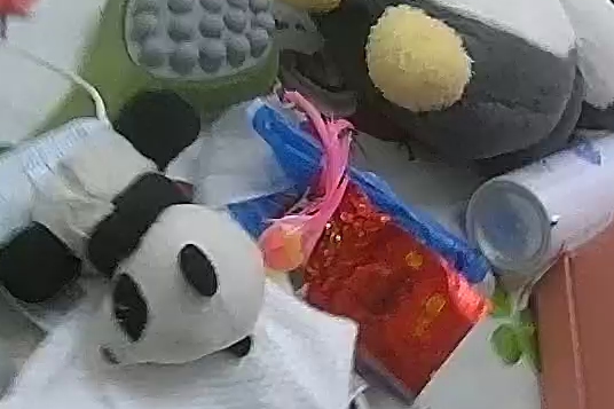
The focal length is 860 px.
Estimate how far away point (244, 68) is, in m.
0.438
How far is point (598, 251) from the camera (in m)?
0.461
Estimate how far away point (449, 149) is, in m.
0.479
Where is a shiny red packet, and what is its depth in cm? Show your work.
Location: (370, 270)
Opposite edges: (321, 236), (452, 349)
Apparent span = sqrt((452 - 321)^2 + (349 - 236)^2) = 173 px
True span: about 7.7 cm
Distance from the camera = focal length * true span / apparent span = 860 * 7.7 / 173 = 38.3 cm
